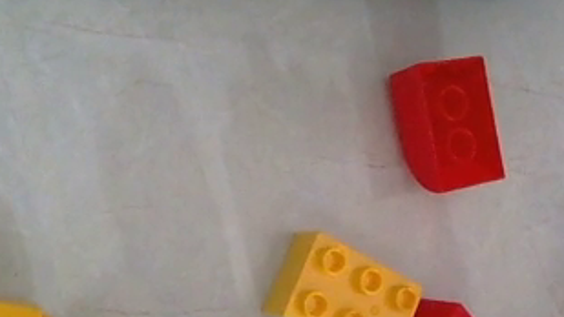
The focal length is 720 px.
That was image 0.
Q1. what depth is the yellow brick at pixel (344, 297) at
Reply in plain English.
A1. About 24.7 cm.

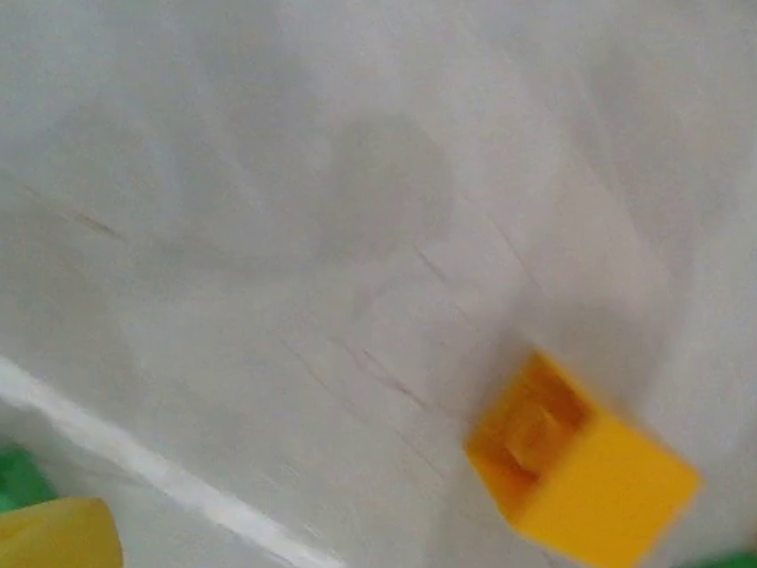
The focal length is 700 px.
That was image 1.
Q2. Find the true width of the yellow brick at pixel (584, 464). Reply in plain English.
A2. Around 3.1 cm, I'd say.

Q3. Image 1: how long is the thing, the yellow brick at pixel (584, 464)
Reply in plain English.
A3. close to 4.9 cm

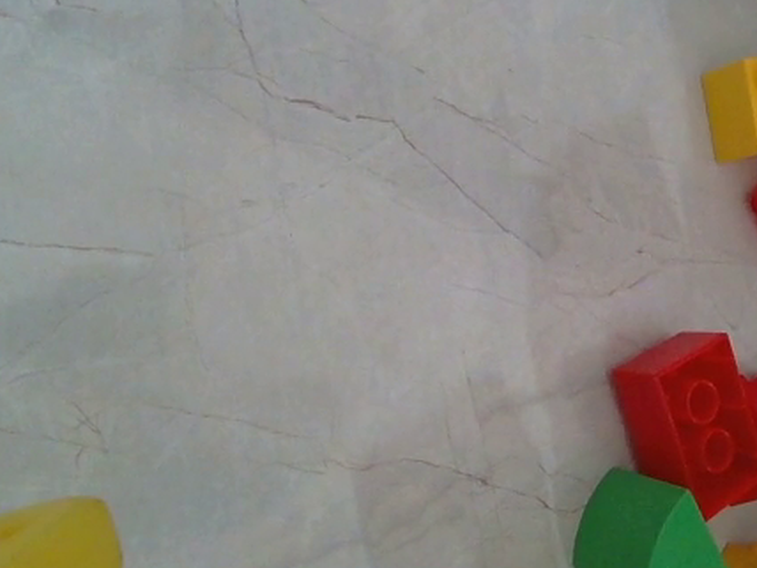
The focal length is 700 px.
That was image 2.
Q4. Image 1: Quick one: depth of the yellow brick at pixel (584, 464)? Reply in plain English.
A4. The depth is 14.5 cm.

